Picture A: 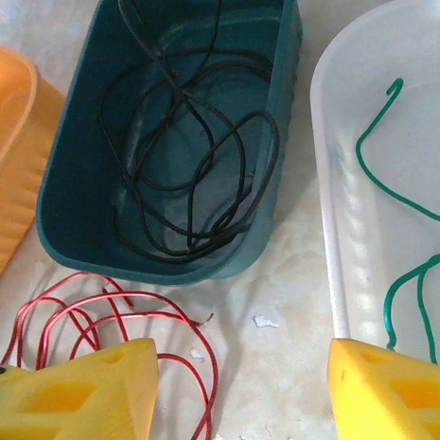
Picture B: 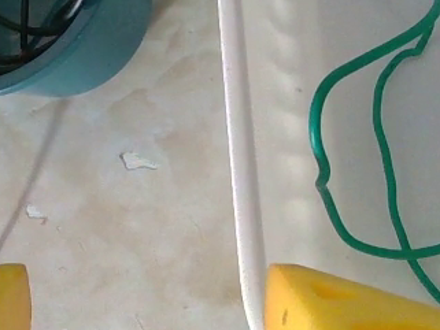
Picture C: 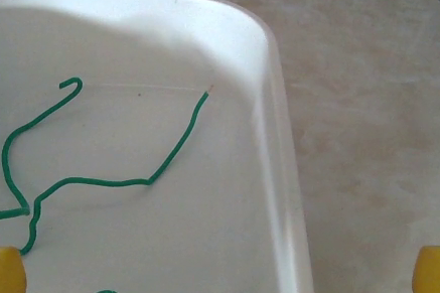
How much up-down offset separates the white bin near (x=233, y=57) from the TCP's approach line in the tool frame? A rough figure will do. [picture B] up 15 millimeters
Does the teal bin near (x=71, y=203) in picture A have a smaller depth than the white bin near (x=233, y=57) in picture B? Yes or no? no
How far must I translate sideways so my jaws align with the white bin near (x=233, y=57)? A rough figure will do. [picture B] right 24 millimeters
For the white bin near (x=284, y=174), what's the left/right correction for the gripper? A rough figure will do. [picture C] right 23 millimeters
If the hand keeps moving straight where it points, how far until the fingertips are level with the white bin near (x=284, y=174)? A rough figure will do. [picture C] 48 millimeters
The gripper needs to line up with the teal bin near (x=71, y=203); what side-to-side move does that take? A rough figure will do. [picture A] left 122 millimeters
